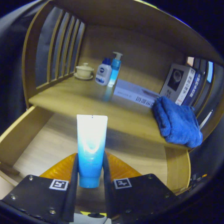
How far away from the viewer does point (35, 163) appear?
0.180 metres

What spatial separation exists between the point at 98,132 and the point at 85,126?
18mm

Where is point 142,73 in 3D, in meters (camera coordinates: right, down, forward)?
(0.158, -0.217, 0.461)

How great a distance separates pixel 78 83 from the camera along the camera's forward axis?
37.2cm

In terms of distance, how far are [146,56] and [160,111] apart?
322 millimetres

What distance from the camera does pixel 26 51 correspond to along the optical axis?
119 millimetres

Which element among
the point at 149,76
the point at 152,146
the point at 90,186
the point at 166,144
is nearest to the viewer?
the point at 90,186

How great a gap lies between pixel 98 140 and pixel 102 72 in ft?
1.169

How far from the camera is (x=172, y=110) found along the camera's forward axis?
0.843 feet

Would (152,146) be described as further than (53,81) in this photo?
Yes

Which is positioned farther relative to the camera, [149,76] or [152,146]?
[149,76]

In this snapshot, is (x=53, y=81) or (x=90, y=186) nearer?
(x=90, y=186)

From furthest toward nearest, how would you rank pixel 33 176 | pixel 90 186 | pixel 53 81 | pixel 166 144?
pixel 53 81 → pixel 166 144 → pixel 90 186 → pixel 33 176

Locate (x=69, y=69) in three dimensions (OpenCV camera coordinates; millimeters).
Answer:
(-177, -224, 390)

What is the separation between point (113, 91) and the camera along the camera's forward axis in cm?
38.4

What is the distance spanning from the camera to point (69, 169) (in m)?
0.085

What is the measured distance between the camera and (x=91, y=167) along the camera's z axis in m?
0.110

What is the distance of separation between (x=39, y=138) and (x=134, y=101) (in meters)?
0.356

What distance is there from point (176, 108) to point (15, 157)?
0.501 meters

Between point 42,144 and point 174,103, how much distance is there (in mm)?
453

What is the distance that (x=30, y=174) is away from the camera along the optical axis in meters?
0.147

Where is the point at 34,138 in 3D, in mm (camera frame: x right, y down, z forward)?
(-230, 92, 234)

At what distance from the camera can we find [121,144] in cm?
33.2
